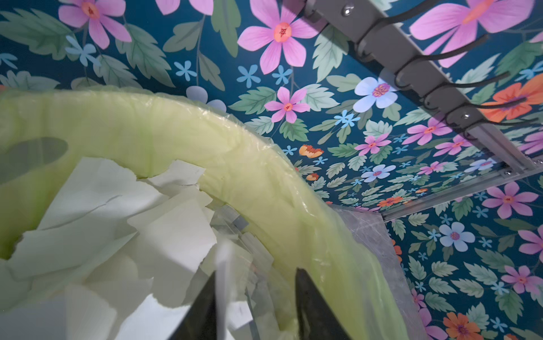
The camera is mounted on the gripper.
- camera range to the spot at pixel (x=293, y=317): 18.0 cm
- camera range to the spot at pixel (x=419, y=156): 49.8 cm
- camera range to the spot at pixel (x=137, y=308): 11.3 cm
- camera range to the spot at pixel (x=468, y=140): 45.0 cm
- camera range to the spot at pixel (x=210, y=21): 21.0 cm
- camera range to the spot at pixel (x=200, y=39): 22.4 cm
